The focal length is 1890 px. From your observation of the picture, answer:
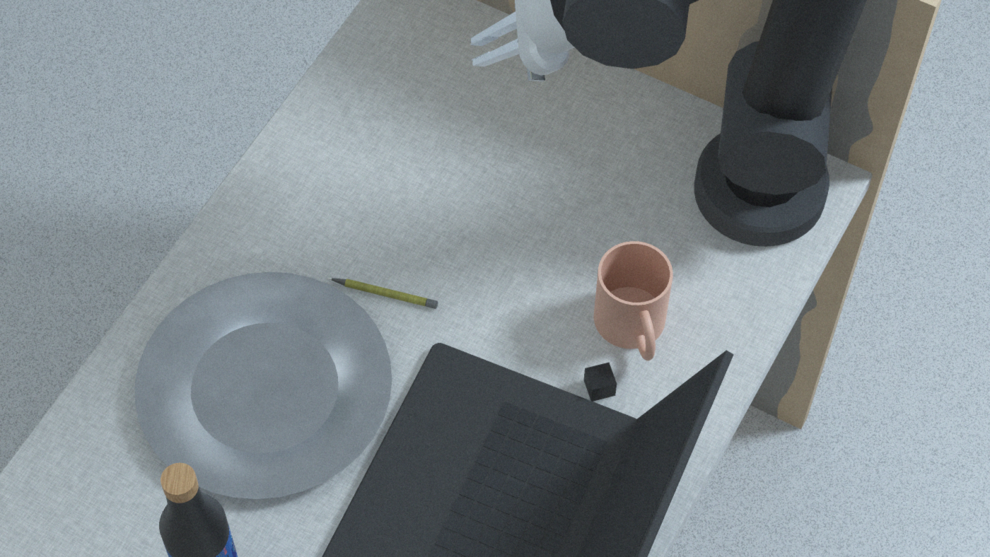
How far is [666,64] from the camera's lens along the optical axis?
2.09 metres

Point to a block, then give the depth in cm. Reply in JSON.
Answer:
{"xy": [600, 382], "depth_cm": 189.1}

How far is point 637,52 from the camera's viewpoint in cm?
167.9

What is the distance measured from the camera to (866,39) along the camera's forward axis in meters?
1.89

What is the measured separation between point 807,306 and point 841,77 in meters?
0.44

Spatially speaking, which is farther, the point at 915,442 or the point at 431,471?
the point at 915,442

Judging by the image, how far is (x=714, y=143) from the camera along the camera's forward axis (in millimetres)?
2031

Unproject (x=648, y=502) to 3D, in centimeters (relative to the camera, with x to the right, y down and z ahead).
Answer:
(13.5, 19.8, 166.6)

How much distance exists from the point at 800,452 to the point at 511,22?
3.130 ft

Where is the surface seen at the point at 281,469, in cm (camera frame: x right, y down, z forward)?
(-21.0, 18.8, 185.6)

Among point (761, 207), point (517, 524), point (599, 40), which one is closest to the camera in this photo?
point (599, 40)

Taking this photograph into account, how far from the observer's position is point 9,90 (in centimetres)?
286.6

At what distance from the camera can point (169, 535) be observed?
5.469 ft

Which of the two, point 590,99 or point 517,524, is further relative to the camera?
point 590,99

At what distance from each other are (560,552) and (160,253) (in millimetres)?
1098

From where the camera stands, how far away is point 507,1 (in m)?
2.15

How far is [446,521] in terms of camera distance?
1.83 m

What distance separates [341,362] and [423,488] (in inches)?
6.59

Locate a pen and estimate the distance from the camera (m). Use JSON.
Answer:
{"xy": [387, 292], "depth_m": 1.964}
